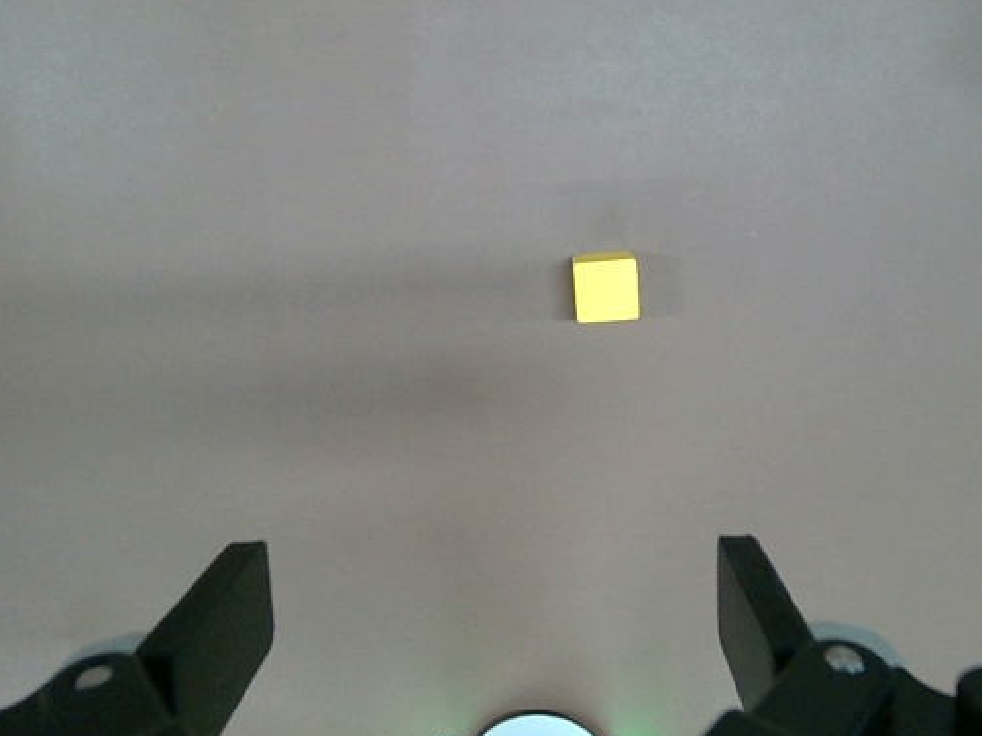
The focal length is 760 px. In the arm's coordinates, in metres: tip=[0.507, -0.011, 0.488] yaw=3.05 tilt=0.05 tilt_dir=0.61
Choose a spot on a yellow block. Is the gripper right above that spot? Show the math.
Yellow block: at (607, 277)
Going straight down, the gripper lands at: (550, 259)
Offset right in the image ≈ 0.046 m
Offset up in the image ≈ -0.009 m
Image right, in the arm's axes = (cos(yaw), sin(yaw)) = (cos(3.05), sin(3.05)) = (-0.996, 0.091)
Image up, in the arm's axes = (-sin(yaw), cos(yaw)) = (-0.091, -0.996)
Move = offset right · image right + offset up · image up = 0.046 · (-0.996, 0.091) + (-0.009) · (-0.091, -0.996) = (-0.045, 0.013) m
Target = tip + move = (0.507, -0.011) + (-0.045, 0.013) = (0.462, 0.002) m
Length of the move = √((-0.045)² + 0.013²) = 0.047 m
Lined up (within 0.02 m)? 0.047 ≥ 0.02, so no
